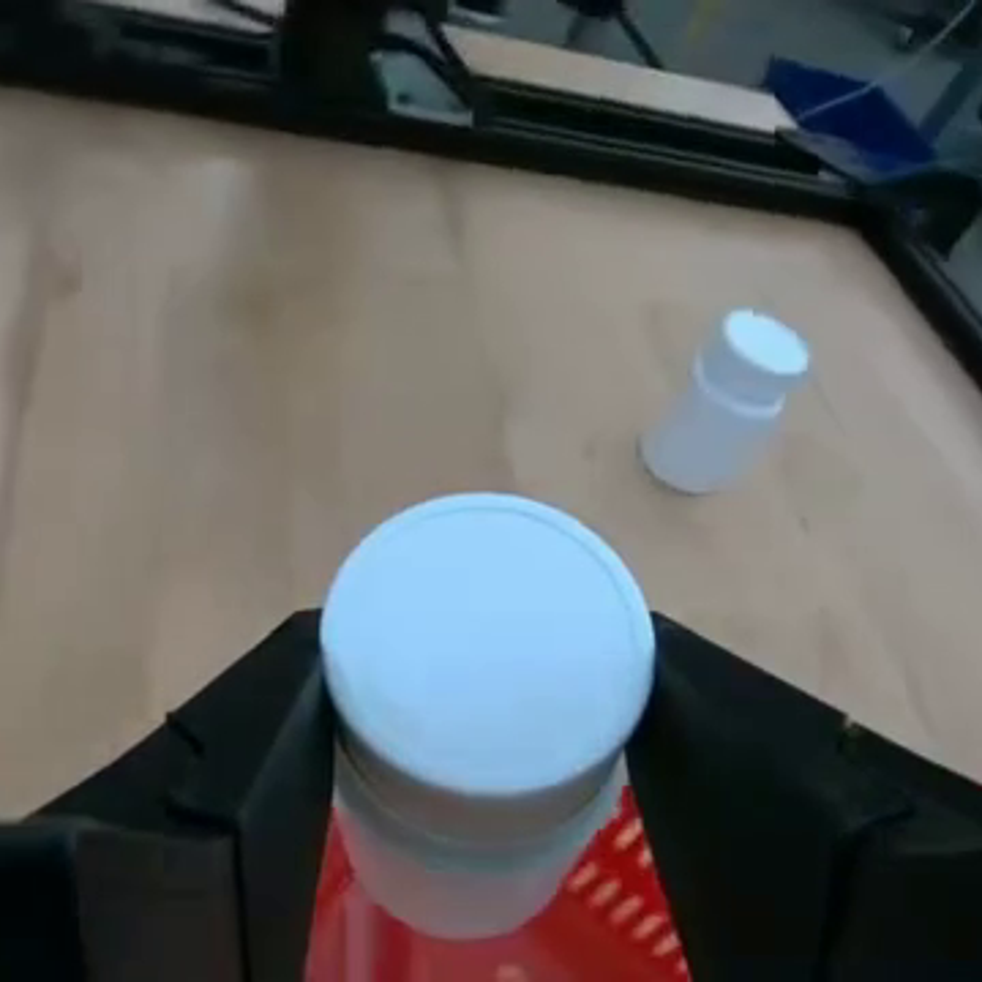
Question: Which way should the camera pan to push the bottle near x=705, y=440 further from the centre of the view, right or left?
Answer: left

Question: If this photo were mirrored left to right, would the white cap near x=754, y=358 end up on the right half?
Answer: no

